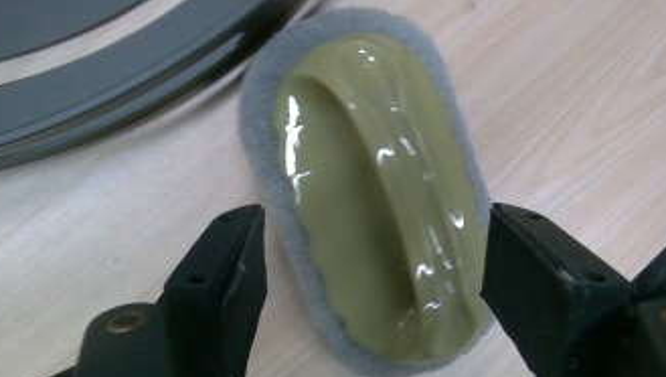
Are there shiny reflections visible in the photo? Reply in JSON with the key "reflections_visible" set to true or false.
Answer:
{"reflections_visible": true}
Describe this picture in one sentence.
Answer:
A glossy olive-green object with a raised handle and a fuzzy grey edge, like a scrubbing sponge, lies on a pale wood-grain surface between two black gripper fingers, with part of a dark rounded object at the top left.
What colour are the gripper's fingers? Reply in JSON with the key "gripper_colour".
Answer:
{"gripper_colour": "black"}
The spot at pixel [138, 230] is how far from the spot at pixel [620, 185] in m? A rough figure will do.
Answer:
0.22m
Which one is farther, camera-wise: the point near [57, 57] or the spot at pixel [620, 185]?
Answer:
The spot at pixel [620, 185]
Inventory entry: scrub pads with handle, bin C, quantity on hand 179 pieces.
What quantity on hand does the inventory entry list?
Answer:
179 pieces
